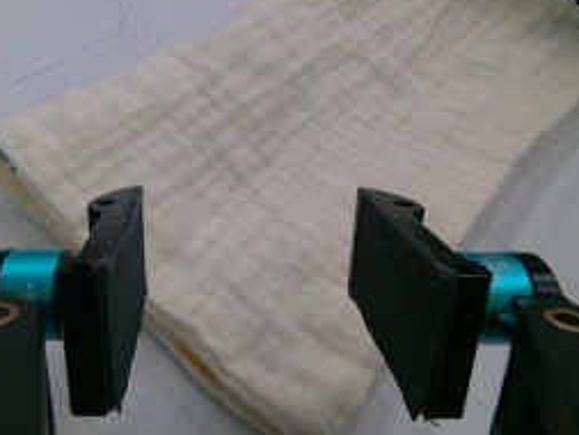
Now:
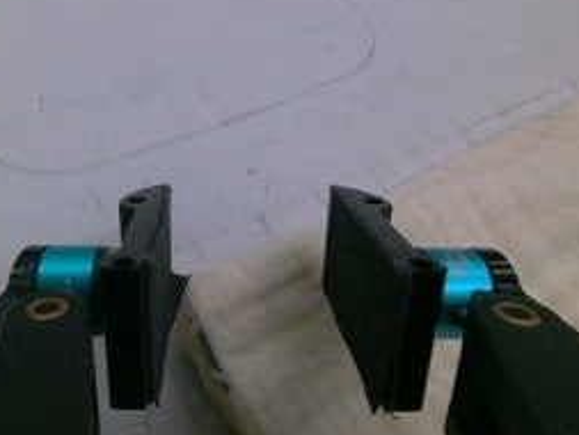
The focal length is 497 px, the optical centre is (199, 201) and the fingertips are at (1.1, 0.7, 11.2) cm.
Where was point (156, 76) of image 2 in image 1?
out of view
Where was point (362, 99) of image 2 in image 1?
[119, 47]
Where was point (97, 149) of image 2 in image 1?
out of view
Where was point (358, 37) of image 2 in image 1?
[114, 16]
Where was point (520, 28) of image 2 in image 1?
out of view
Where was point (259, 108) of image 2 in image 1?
[46, 68]
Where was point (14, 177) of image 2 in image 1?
out of view
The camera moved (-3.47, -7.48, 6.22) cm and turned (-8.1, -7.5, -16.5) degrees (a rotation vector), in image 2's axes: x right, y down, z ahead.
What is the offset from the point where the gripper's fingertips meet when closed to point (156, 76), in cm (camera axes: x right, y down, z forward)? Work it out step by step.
Match in image 1: out of view, so can't triangulate
Depth ≈ 15.6 cm
Right of the camera = (x − centre x) × depth / focal length = (156 − 199) × 15.6 / 497 = -1.3 cm
Down from the camera = (y − centre y) × depth / focal length = (76 − 201) × 15.6 / 497 = -3.9 cm
Offset = (right, down, depth) − fingertips = (-1.3, -3.9, 15.6) − (1.1, 0.7, 11.2) = (-2.4, -4.6, 4.4) cm
Between the fingers? no
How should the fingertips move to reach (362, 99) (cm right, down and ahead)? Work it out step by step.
Match in image 1: (119, 47)
Lens distortion: small
Without the rotation = (119, 47) rotated by (8.1, 7.5, 16.5) degrees = (241, -40)
Parallax in y = -40 − 99 = -139 px
Pixels from centre = -40 − 201 = -241 px
Depth = (focal length × move down − pixels from centre × move ahead) / parallax = (497 × (-7.48) − (-241) × 6.22) / (-139) = (-3717.56 − (-1499.02)) / (-139) = -2218.54 / (-139) = 16.0 cm
Right of the camera = (x − centre x) × depth / focal length = (362 − 199) × 16.0 / 497 = 5.2 cm
Down from the camera = (y − centre y) × depth / focal length = (99 − 201) × 16.0 / 497 = -3.3 cm
Offset = (right, down, depth) − fingertips = (5.2, -3.3, 16.0) − (1.1, 0.7, 11.2) = (4.1, -4.0, 4.8) cm
Between the fingers? no
